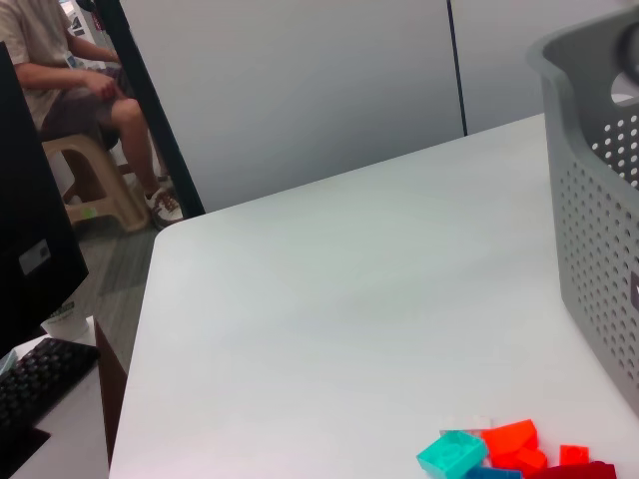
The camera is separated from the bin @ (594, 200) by thirty-three centimetres.
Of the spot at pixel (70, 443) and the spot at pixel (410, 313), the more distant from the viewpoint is the spot at pixel (70, 443).
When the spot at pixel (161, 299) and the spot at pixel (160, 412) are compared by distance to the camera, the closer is the spot at pixel (160, 412).
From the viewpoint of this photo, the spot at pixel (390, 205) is sixty-five centimetres away.
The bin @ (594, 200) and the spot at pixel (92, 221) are two hundred fifty-eight centimetres apart.
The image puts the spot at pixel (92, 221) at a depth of two hundred sixty-four centimetres.
